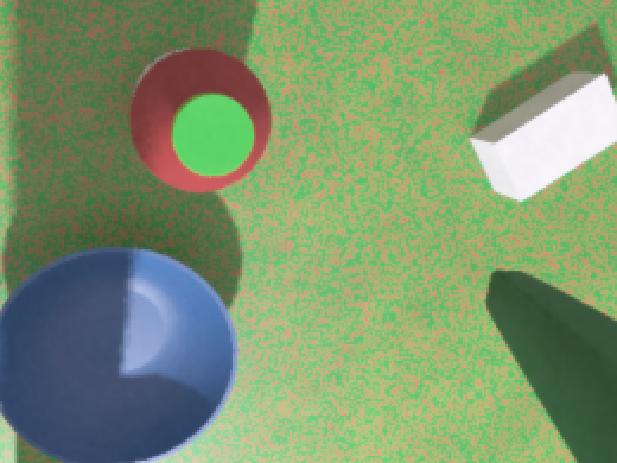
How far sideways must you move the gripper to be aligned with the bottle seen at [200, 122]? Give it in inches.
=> From here, 0.7 inches left.
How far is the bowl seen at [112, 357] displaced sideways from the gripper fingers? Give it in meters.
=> Something like 0.088 meters left.
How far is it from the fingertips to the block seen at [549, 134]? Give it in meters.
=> Looks like 0.312 meters.
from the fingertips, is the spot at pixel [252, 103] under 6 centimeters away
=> no
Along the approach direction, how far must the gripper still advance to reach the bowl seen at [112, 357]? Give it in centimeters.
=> 21.0 centimeters more.
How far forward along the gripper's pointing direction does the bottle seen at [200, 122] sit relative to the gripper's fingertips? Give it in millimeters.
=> Roughly 94 millimeters ahead of the tips.
